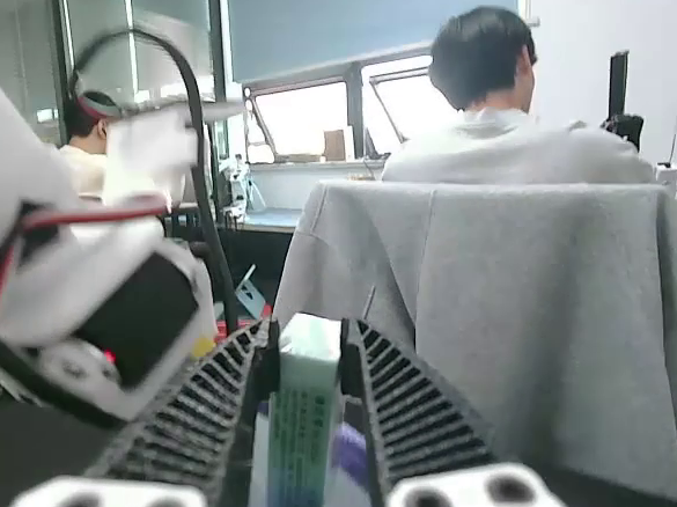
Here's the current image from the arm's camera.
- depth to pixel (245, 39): 106 in
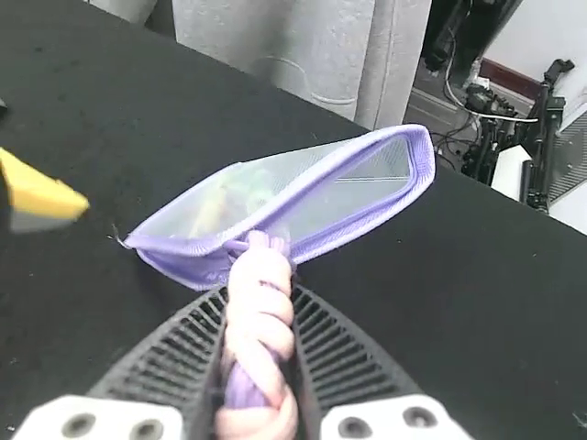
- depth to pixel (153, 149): 15 in
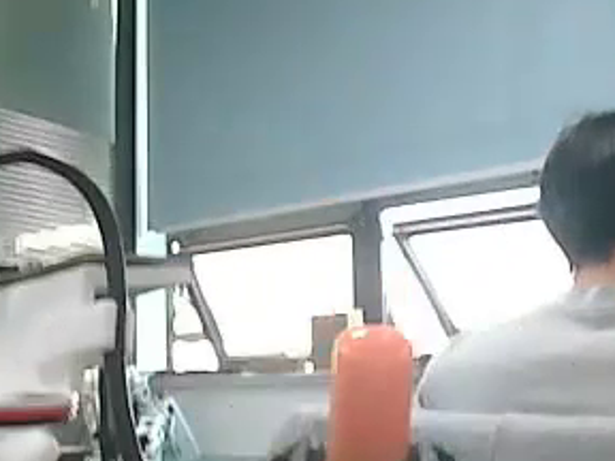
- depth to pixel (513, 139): 86 in
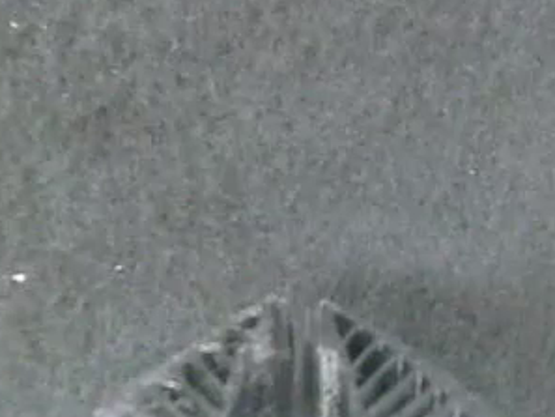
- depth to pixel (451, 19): 6 in
